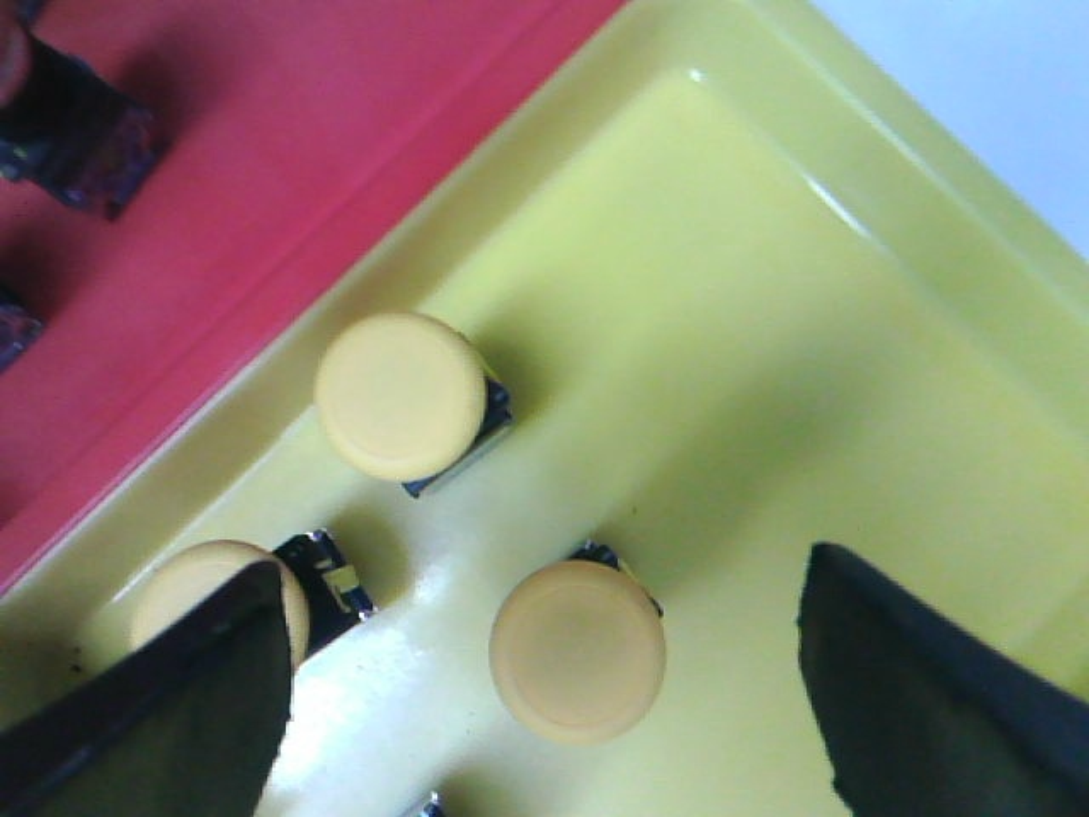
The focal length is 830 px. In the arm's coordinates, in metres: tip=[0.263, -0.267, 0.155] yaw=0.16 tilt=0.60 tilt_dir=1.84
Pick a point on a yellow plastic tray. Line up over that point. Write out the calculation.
Yellow plastic tray: at (773, 327)
Spot straight below the gripper: (575, 607)
Error right in the picture ≈ 0.060 m
Error up in the picture ≈ 0.081 m
Picture right, in the arm's axes = (cos(yaw), sin(yaw)) = (cos(0.16), sin(0.16)) = (0.987, 0.159)
Picture up, in the arm's axes = (-sin(yaw), cos(yaw)) = (-0.159, 0.987)
Move = error right × picture right + error up × picture up = 0.060 × (0.987, 0.159) + 0.081 × (-0.159, 0.987) = (0.046, 0.089) m
Target = tip + move = (0.263, -0.267) + (0.046, 0.089) = (0.309, -0.178) m
Distance to move = √(0.046² + 0.089²) = 0.100 m
Lined up already (within 0.02 m)? 0.100 ≥ 0.02, so no
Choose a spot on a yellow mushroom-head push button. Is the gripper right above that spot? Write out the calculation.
Yellow mushroom-head push button: at (191, 574)
Spot straight below the gripper: (575, 607)
Error right in the picture ≈ -0.086 m
Error up in the picture ≈ 0.009 m
Picture right, in the arm's axes = (cos(yaw), sin(yaw)) = (cos(0.16), sin(0.16)) = (0.987, 0.159)
Picture up, in the arm's axes = (-sin(yaw), cos(yaw)) = (-0.159, 0.987)
Move = error right × picture right + error up × picture up = -0.086 × (0.987, 0.159) + 0.009 × (-0.159, 0.987) = (-0.086, -0.005) m
Target = tip + move = (0.263, -0.267) + (-0.086, -0.005) = (0.177, -0.272) m
Distance to move = √((-0.086)² + (-0.005)²) = 0.086 m
Lined up (within 0.02 m)? 0.086 ≥ 0.02, so no
